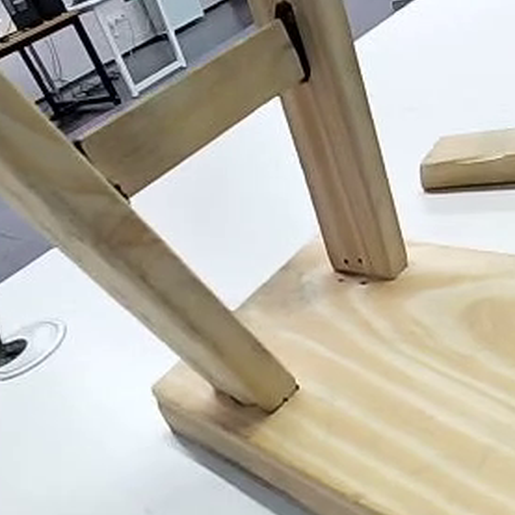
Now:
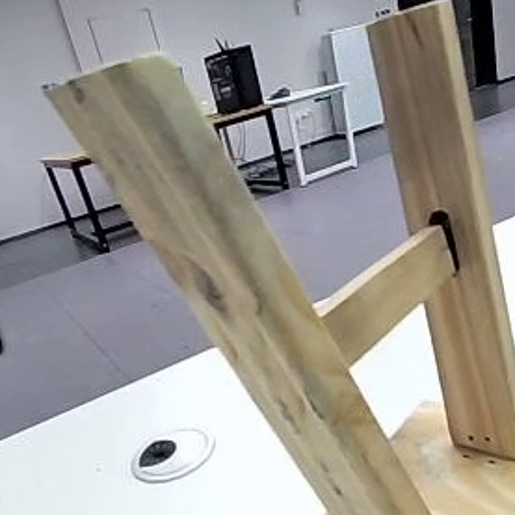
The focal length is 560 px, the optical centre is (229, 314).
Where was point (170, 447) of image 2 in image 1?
[20, 344]
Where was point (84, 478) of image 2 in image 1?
out of view
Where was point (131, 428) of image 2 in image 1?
out of view
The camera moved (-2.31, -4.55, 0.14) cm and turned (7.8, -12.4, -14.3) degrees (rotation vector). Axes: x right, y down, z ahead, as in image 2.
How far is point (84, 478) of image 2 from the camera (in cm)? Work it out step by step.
Match in image 1: out of view, so can't triangulate
Depth ≈ 39.4 cm
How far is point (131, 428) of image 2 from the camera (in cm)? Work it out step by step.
Match in image 1: out of view, so can't triangulate
Depth ≈ 44.1 cm
